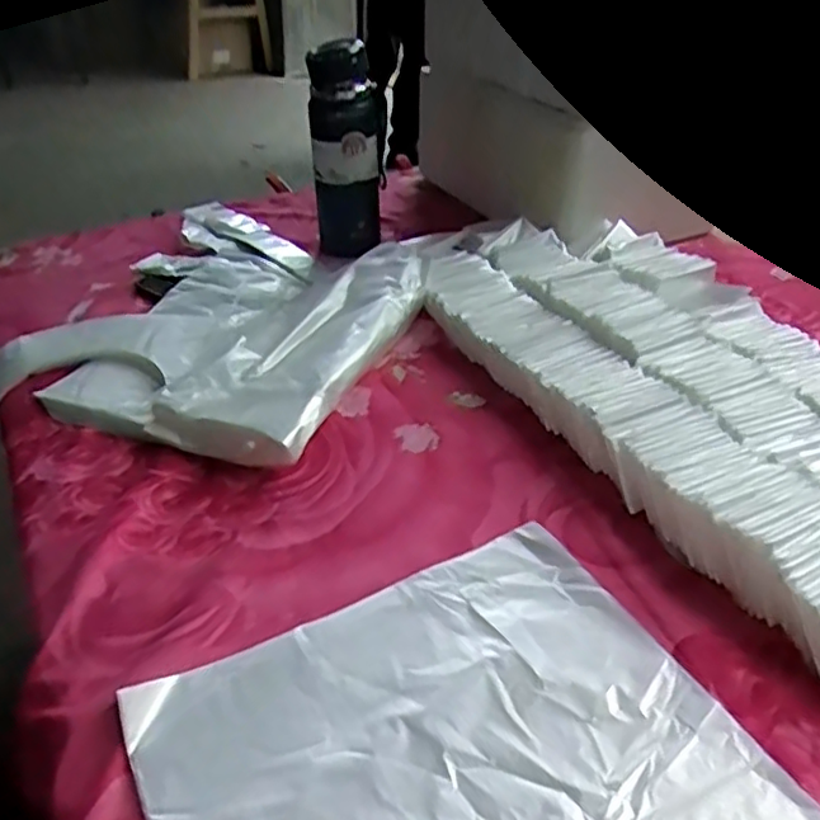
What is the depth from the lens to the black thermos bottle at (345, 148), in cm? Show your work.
Opposite edges: (344, 38), (354, 258)
Real span parallel to the image plane ~ 25.6 cm
Span in pixels = sqrt((354 - 344)**2 + (258 - 38)**2) = 220 px
Focal length ~ 730 px
Depth = focal length * real span / span in pixels = 730 * 25.6 / 220 = 84.9 cm
